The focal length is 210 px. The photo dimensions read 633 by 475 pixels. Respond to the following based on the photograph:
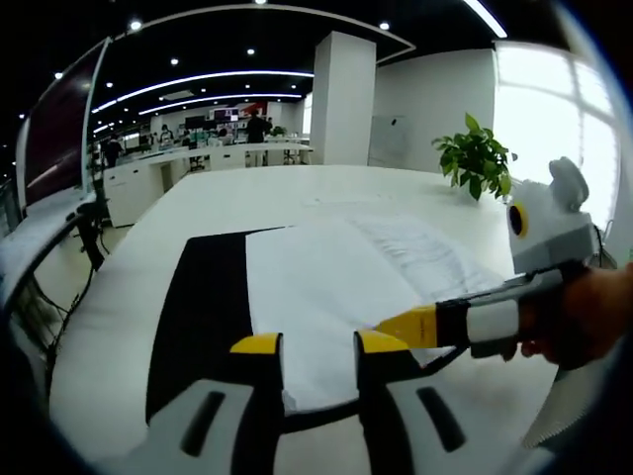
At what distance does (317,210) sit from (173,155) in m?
2.390

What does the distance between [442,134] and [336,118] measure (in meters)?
1.475

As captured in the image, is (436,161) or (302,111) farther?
(302,111)

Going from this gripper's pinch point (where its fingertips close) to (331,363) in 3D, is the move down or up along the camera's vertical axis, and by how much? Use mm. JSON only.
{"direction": "down", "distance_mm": 48}

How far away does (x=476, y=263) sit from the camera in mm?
276

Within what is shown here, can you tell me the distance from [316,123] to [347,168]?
2162mm

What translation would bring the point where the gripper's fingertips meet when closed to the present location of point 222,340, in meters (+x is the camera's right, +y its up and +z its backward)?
(-0.095, -0.039, -0.049)

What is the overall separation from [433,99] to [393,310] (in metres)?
3.253

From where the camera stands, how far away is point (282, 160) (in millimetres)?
4676

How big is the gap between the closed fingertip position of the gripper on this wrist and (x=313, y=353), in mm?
63

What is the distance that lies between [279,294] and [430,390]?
0.197 m

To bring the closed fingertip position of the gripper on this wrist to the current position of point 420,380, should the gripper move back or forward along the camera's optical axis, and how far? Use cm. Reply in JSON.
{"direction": "back", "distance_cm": 6.3}

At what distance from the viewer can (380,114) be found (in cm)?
325.0

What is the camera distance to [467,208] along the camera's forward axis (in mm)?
606

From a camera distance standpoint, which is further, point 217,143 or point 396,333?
point 217,143

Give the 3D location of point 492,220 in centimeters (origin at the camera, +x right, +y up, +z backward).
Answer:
(59.4, 6.0, -53.1)

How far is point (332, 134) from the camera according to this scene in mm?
2585

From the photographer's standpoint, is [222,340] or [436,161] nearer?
[222,340]

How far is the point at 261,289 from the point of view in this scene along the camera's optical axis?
0.759 ft

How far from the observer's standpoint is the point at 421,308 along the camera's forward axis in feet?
0.391

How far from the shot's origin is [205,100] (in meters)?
4.749

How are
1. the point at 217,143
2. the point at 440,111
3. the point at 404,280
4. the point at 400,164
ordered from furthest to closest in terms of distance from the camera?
the point at 400,164 → the point at 217,143 → the point at 440,111 → the point at 404,280

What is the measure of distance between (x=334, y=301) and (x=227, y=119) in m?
5.159

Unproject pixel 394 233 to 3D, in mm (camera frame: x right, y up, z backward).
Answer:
(136, 8, -362)

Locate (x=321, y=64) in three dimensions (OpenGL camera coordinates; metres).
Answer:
(0.041, 2.523, -2.269)

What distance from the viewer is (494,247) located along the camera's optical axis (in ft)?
1.168

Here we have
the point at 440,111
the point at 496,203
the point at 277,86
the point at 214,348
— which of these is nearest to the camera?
the point at 214,348
